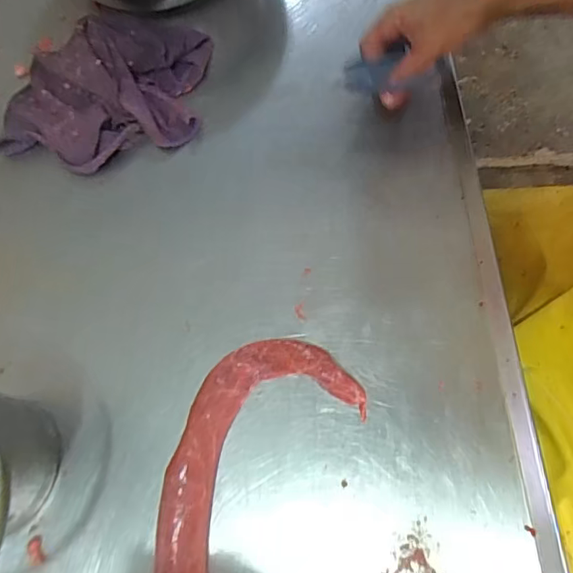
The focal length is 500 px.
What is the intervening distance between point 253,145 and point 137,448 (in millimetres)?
300

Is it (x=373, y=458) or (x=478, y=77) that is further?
(x=478, y=77)

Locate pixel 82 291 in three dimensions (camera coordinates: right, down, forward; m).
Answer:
(-0.190, 0.001, 0.499)

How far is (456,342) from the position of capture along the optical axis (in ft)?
1.418

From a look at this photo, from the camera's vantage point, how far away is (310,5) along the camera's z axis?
1.922ft

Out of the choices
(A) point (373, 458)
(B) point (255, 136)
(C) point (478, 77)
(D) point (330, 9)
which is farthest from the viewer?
(C) point (478, 77)

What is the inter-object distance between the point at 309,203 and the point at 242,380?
0.591 feet

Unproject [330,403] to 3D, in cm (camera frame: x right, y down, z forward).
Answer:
(3.9, 9.6, 43.2)

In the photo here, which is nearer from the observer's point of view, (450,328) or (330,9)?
(450,328)

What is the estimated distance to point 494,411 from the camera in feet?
1.339

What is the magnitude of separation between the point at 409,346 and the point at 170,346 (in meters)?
0.214

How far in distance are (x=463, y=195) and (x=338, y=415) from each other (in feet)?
0.784

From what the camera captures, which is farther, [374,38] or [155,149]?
[155,149]

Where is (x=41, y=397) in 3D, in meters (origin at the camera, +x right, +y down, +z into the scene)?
(-0.205, 0.090, 0.463)

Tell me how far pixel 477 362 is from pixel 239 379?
0.203 m

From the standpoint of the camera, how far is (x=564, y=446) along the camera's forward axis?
0.399m

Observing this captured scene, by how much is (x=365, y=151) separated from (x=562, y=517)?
14.24 inches

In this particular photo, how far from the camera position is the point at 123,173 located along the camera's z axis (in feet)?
1.747

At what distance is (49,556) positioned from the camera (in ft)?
1.405

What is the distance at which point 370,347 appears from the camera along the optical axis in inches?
17.35

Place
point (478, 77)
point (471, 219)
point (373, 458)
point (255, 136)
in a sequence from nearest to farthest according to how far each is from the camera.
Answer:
1. point (373, 458)
2. point (471, 219)
3. point (255, 136)
4. point (478, 77)

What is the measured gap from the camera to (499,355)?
42.0cm

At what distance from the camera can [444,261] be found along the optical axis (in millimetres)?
455
